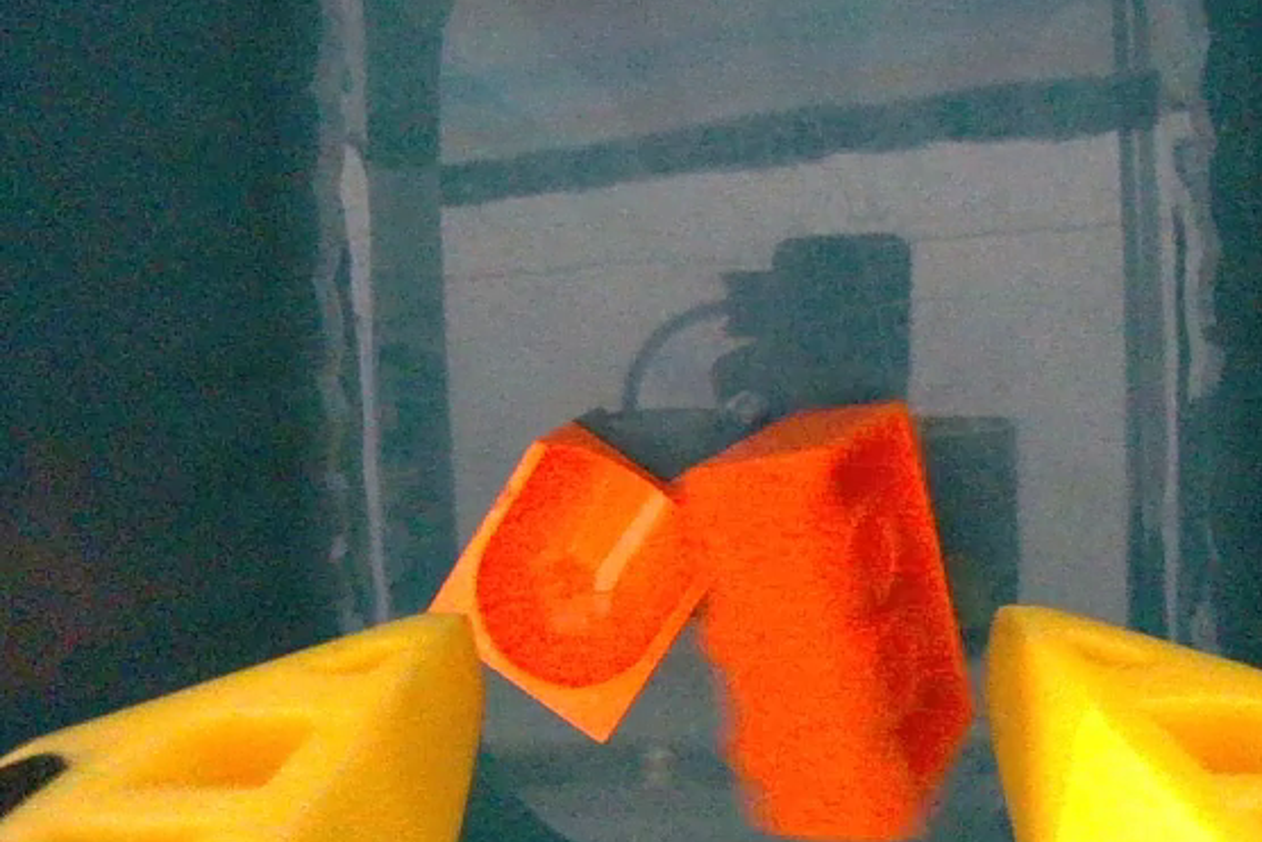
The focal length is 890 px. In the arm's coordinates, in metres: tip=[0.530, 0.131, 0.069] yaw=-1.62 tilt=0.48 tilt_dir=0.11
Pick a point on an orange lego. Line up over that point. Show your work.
Orange lego: pixel (834, 647)
Where the gripper would land: (734, 637)
Gap right in the picture ≈ 0.010 m
Gap up in the picture ≈ 0.000 m
Picture right, in the arm's axes = (cos(yaw), sin(yaw)) = (cos(-1.62), sin(-1.62)) = (-0.049, -0.999)
Picture up, in the arm's axes = (-sin(yaw), cos(yaw)) = (0.999, -0.049)
Move = gap right · picture right + gap up · picture up = 0.010 · (-0.049, -0.999) + 0.000 · (0.999, -0.049) = (0.000, -0.010) m
Target = tip + move = (0.530, 0.131) + (0.000, -0.010) = (0.530, 0.121) m
Length of the move = √(0.000² + (-0.010)²) = 0.010 m
Lined up before moving (within 0.02 m)? 0.010 < 0.02, so yes
